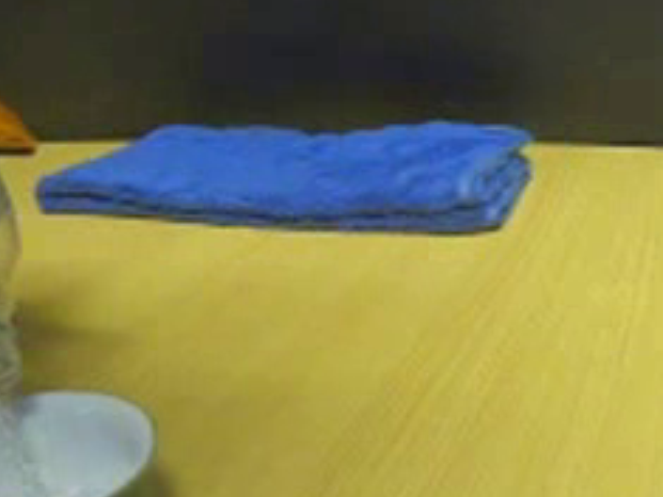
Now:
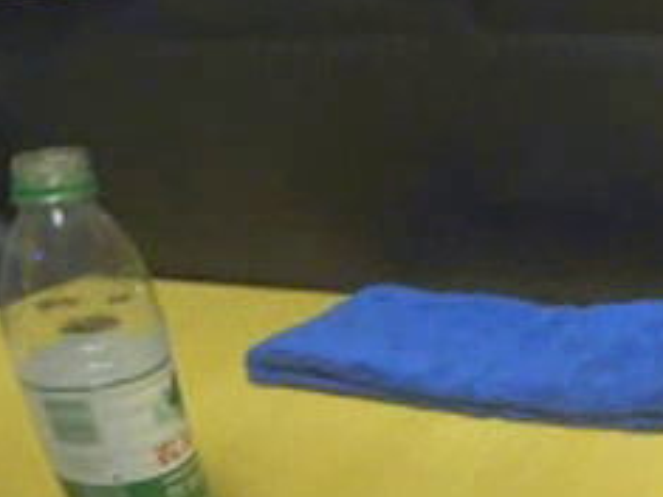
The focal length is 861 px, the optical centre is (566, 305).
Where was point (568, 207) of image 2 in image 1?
[312, 45]
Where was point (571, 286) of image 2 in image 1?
[321, 118]
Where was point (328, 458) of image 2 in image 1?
[83, 267]
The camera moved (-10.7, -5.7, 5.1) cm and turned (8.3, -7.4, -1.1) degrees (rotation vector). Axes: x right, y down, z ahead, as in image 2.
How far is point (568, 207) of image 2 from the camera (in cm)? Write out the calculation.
Same point in image 1: (312, 45)
Lens distortion: too large to triangulate
Estimated depth ≈ 58.0 cm
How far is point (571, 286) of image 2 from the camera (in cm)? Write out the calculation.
Same point in image 1: (321, 118)
Lens distortion: too large to triangulate
Estimated depth ≈ 61.8 cm
